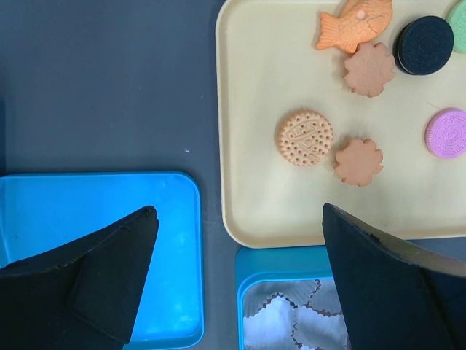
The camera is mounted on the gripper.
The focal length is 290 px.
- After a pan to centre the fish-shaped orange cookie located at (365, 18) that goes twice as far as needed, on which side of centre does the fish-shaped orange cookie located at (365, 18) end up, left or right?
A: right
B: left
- B
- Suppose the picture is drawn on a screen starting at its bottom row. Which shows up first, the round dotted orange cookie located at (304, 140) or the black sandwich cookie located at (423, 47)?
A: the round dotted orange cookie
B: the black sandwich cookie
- A
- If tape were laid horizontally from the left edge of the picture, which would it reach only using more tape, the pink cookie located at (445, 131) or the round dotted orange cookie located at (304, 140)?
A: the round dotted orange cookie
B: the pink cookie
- B
